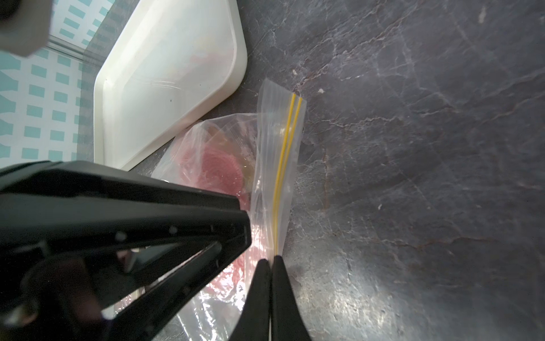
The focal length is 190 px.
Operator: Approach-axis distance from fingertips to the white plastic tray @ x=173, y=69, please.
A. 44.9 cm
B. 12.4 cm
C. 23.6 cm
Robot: C. 23.6 cm
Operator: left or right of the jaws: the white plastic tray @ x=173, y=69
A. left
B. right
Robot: A. left
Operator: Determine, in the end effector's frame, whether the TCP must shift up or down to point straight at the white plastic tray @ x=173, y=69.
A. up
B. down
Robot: A. up
